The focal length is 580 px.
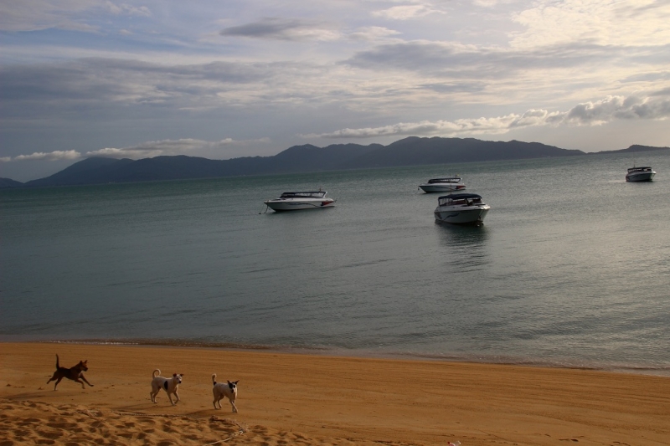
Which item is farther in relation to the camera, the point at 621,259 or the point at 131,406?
the point at 621,259

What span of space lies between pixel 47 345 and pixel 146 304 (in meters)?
6.11

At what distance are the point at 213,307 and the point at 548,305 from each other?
1240 cm

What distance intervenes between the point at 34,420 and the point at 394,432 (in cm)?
569

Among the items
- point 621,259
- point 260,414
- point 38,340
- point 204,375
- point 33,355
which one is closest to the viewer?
point 260,414

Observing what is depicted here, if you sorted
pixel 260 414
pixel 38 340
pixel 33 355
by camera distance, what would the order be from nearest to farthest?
pixel 260 414 < pixel 33 355 < pixel 38 340

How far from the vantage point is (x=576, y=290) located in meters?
21.7

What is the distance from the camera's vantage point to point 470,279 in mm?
25016

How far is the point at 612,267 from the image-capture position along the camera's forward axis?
1006 inches

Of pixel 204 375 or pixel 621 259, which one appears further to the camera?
pixel 621 259

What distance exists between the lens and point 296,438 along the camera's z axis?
28.7 ft

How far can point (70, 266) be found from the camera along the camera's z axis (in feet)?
118

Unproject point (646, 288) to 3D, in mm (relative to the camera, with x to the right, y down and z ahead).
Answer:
(11467, 2408, 21297)

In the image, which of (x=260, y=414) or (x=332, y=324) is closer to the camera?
(x=260, y=414)

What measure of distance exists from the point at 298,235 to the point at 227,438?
3833cm

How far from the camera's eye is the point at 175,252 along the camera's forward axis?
128 feet

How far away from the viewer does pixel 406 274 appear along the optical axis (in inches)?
1058

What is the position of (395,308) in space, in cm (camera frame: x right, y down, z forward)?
(218, 307, 2077)

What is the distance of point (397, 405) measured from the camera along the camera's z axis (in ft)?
36.5

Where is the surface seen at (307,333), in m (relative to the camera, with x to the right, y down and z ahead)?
(-0.87, 3.54, 18.48)

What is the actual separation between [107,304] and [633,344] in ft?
64.8

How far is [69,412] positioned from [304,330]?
988cm

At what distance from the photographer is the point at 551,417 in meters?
10.5
